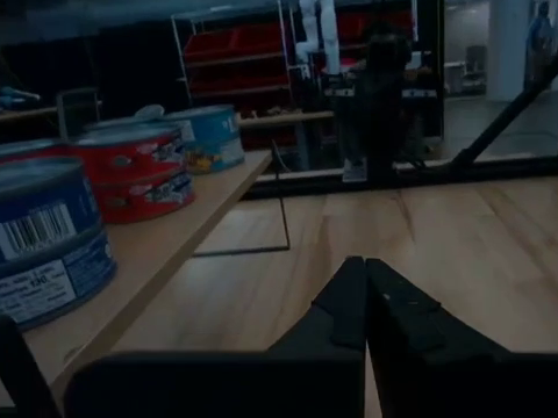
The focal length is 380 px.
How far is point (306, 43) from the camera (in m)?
2.777
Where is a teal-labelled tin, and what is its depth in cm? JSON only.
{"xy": [208, 123], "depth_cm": 39.8}
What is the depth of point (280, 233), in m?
0.598
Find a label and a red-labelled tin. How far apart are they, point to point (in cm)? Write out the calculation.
Label: pixel (33, 292), depth ≈ 16.6 cm
Red-labelled tin: pixel (136, 201), depth ≈ 28.2 cm
Difference across the image ≈ 4.6 cm
Depth difference = 28.2 - 16.6 = 11.6 cm
Straight-line distance = √(difference across the image² + depth difference²) = √(4.6² + 11.6²) = 12.5 cm
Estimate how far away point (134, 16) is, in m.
3.668
